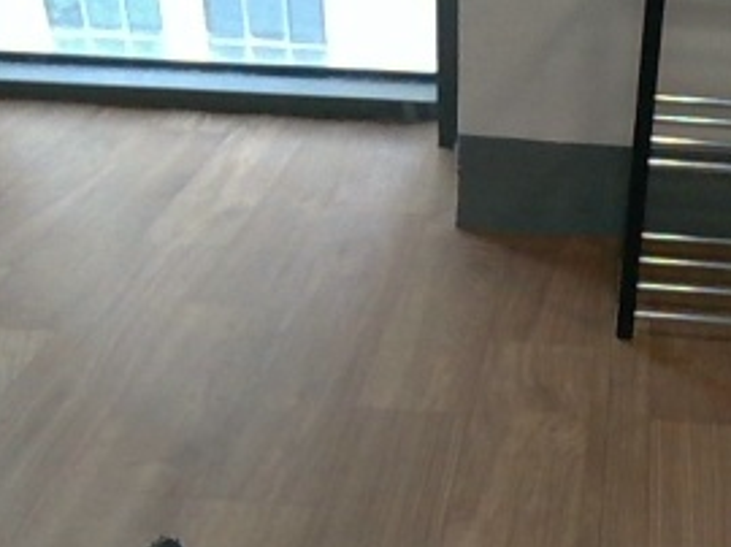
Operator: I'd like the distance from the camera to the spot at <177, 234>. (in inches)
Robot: 52.8 in
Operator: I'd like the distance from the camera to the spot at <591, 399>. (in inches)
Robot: 38.2 in
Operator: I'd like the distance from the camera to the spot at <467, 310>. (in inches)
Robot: 44.6 in
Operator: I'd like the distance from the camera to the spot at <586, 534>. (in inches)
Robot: 32.2 in
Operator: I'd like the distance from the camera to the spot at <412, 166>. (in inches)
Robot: 58.0 in
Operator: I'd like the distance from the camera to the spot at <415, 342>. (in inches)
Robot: 42.8 in
